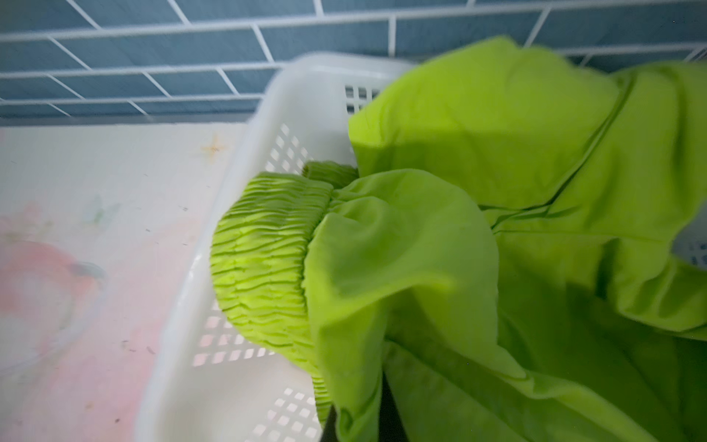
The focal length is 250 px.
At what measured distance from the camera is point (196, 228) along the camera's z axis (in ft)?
0.901

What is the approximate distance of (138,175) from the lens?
11.80 inches

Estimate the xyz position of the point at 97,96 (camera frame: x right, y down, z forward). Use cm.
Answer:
(-34.6, -16.4, 32.9)

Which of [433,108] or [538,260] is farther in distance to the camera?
[538,260]

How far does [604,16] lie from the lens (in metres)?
0.193

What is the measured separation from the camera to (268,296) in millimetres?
91

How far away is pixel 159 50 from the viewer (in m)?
0.261

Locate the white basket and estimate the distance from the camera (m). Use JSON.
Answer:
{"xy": [306, 100], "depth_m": 0.198}

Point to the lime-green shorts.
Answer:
(458, 229)

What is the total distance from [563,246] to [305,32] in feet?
0.927

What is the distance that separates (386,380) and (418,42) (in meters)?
0.254

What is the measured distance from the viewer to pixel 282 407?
0.214 m

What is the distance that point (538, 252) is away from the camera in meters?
0.205

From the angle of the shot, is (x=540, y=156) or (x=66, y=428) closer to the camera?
(x=540, y=156)

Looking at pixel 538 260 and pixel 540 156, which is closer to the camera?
pixel 540 156

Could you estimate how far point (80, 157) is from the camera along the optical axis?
0.314m

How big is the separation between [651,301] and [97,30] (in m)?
0.516

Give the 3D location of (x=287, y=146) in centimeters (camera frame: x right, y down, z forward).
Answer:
(-5.6, -6.1, 19.4)

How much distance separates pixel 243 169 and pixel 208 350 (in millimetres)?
111
